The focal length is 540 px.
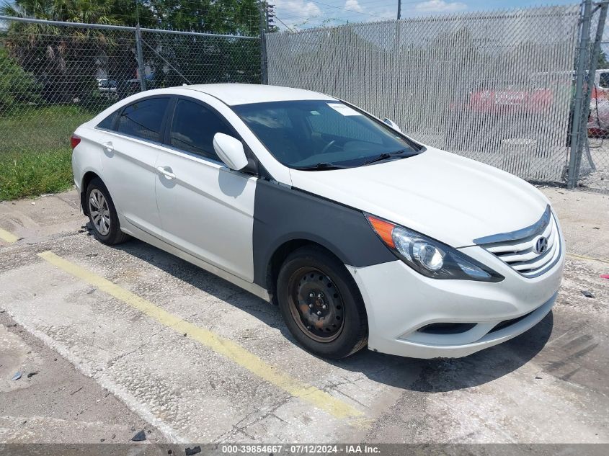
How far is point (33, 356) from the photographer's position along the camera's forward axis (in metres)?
3.61

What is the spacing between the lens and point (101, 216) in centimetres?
551

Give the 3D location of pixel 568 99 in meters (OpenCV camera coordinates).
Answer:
(3.74, -1.82, 7.68)

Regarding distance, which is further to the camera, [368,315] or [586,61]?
[586,61]

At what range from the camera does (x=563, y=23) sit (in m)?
7.63

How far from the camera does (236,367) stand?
3457 millimetres

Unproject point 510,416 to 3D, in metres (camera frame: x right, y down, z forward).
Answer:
(1.13, 1.03, 2.97)

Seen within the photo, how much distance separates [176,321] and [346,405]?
1581 mm

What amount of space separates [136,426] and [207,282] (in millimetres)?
1924

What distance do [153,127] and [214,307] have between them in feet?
5.55

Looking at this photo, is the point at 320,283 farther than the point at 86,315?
No

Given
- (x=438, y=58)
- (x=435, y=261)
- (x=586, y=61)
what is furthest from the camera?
(x=438, y=58)

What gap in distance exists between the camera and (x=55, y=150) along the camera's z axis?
369 inches

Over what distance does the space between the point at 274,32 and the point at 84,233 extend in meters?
7.36

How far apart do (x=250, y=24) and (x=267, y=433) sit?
1171 centimetres

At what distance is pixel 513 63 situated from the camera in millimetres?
8180

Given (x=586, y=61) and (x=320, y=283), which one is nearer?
(x=320, y=283)

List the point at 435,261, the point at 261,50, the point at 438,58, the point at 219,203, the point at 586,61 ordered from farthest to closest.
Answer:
the point at 261,50
the point at 438,58
the point at 586,61
the point at 219,203
the point at 435,261

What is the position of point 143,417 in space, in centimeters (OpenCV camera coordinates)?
(-89, 105, 299)

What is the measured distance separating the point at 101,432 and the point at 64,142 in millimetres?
8172

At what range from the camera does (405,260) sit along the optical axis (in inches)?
117

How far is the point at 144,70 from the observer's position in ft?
31.4

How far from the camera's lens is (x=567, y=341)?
12.3ft
